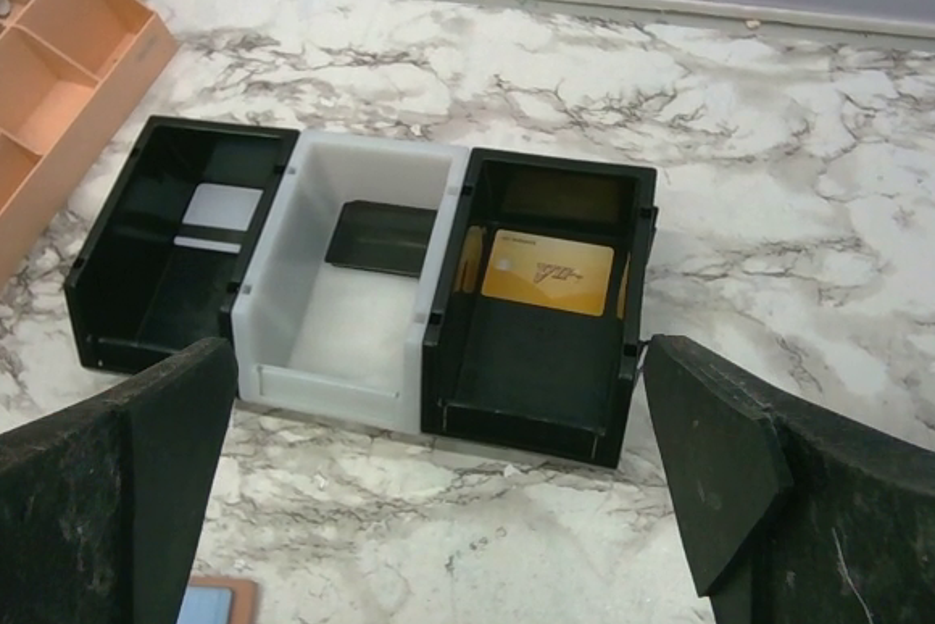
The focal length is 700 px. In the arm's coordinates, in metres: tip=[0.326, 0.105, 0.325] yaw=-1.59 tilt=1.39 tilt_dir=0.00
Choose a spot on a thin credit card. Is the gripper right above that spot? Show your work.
Thin credit card: pixel (545, 273)
Going straight down, the gripper lands at: (517, 544)
Offset right in the picture ≈ 0.029 m
Offset up in the picture ≈ 0.179 m
Picture right, in the arm's axes = (cos(yaw), sin(yaw)) = (cos(-1.59), sin(-1.59)) = (-0.019, -1.000)
Picture up, in the arm's axes = (-sin(yaw), cos(yaw)) = (1.000, -0.019)
Move = offset right · picture right + offset up · picture up = 0.029 · (-0.019, -1.000) + 0.179 · (1.000, -0.019) = (0.178, -0.032) m
Target = tip + move = (0.326, 0.105) + (0.178, -0.032) = (0.504, 0.073) m
Length of the move = √(0.178² + (-0.032)²) = 0.181 m
Lined up (within 0.02 m)? 0.181 ≥ 0.02, so no
